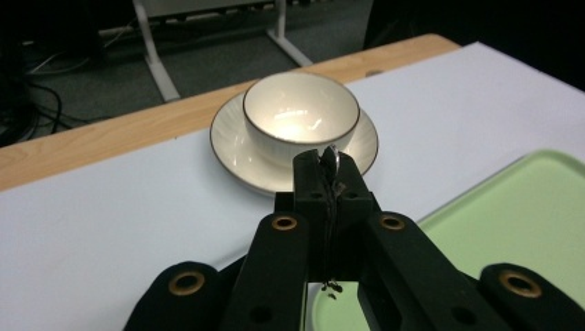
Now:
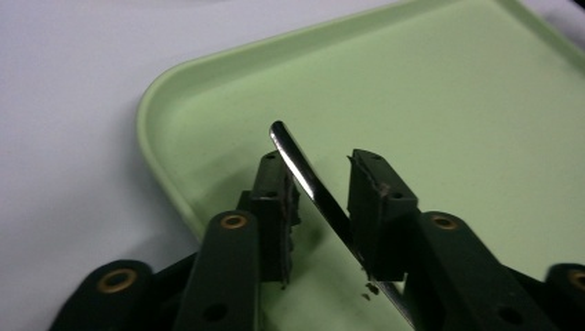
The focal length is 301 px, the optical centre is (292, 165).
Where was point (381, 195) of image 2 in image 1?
on the gripper
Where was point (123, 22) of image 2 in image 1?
hidden
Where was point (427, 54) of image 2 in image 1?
[487, 233]
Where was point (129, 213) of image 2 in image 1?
out of view
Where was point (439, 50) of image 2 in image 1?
[499, 227]
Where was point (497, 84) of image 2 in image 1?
[558, 254]
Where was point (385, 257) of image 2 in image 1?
on the gripper
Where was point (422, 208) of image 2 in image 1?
on the gripper
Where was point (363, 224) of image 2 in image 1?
on the gripper
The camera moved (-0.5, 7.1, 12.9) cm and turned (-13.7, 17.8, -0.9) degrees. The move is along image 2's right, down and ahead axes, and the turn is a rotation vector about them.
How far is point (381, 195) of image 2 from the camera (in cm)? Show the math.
Match in image 1: it moves with the camera, so can't triangulate
Depth ≈ 7.4 cm
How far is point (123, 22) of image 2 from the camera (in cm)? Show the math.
Match in image 1: hidden, so can't triangulate
Depth ≈ 13.8 cm
